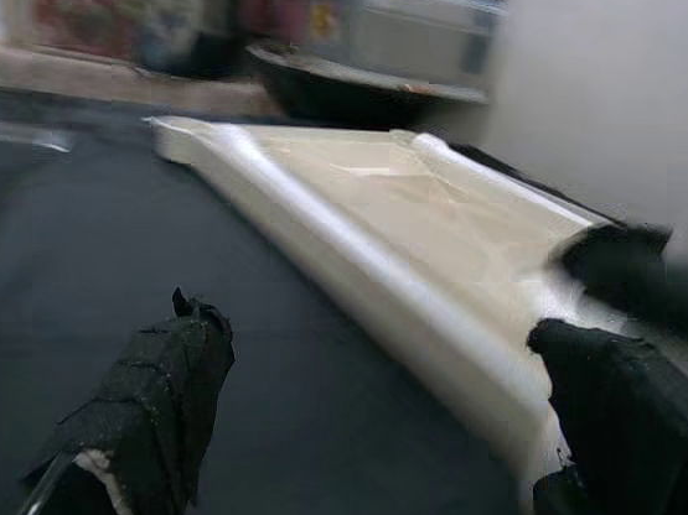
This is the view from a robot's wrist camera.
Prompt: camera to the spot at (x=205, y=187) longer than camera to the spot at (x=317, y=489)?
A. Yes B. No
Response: A

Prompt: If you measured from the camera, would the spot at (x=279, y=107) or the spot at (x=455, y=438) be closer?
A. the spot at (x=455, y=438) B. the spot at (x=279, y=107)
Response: A

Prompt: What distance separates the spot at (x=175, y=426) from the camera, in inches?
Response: 3 inches.

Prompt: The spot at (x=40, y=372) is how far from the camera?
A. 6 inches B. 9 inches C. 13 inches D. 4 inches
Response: B

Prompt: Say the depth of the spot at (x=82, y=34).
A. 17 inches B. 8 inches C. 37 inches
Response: C

